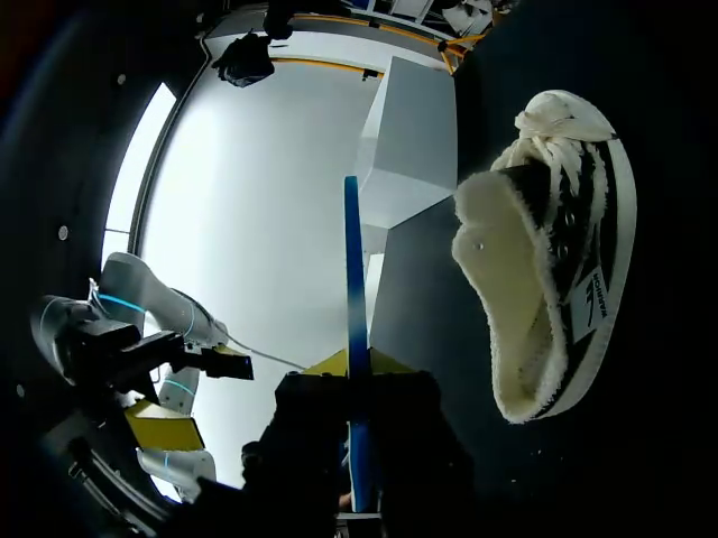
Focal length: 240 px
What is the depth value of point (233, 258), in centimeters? The z-distance from the camera to point (233, 258) is 141.8 cm.
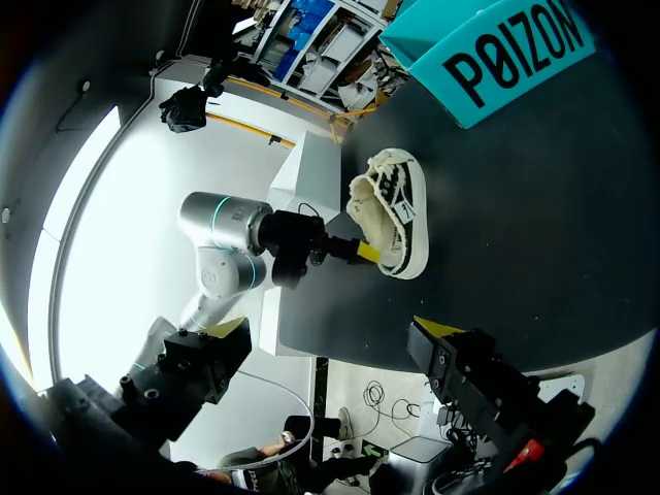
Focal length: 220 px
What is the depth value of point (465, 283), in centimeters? The z-distance from the camera to point (465, 283) is 24.7 cm.
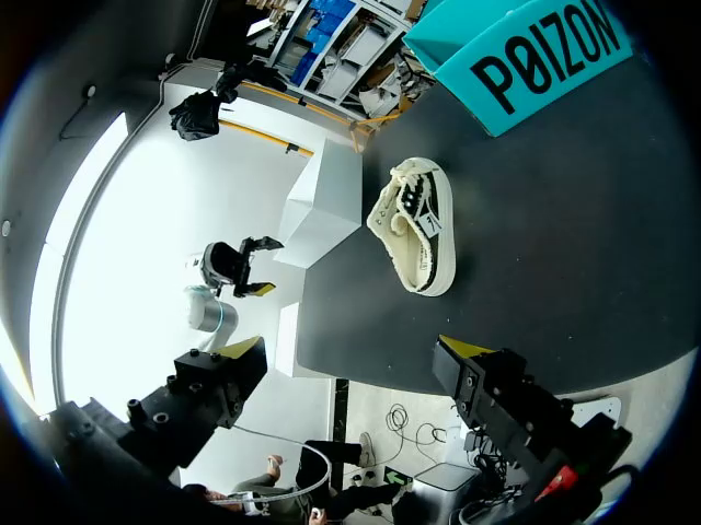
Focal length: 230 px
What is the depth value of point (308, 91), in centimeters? The z-distance from the camera to point (308, 91) is 190.3 cm.
